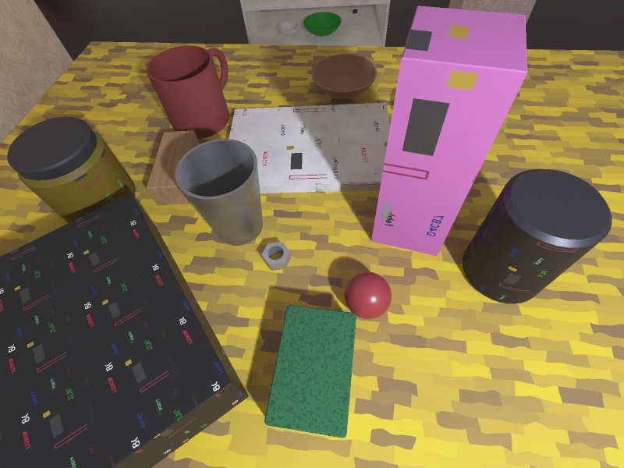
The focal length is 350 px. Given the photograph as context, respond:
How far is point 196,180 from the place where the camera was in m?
0.35

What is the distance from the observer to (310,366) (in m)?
0.27

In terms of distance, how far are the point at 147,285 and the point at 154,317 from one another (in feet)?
0.10

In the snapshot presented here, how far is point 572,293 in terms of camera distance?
332 mm

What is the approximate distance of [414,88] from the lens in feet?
0.71

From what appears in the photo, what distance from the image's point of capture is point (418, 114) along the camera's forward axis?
0.761 ft

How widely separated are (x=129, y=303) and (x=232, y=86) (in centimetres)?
38.7

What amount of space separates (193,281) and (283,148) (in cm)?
19.8

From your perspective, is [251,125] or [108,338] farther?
[251,125]

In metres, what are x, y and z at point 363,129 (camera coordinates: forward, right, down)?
(0.454, 0.068, -0.136)

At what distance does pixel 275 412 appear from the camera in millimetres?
257

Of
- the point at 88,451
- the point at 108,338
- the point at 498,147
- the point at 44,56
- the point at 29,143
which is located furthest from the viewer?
the point at 44,56

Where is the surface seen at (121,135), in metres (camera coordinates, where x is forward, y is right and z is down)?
(0.495, -0.271, -0.140)

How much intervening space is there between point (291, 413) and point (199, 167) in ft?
0.78

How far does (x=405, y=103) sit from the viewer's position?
0.749 ft

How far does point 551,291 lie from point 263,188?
1.041 ft

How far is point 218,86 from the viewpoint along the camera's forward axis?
457 mm

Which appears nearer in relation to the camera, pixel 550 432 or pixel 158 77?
pixel 550 432

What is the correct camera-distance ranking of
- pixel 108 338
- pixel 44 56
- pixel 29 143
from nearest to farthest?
pixel 108 338 < pixel 29 143 < pixel 44 56

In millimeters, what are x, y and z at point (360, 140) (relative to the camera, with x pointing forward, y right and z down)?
(443, 62, -118)

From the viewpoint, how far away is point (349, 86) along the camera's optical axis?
521 millimetres

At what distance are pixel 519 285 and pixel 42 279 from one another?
16.13 inches

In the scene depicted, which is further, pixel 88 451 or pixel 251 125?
pixel 251 125
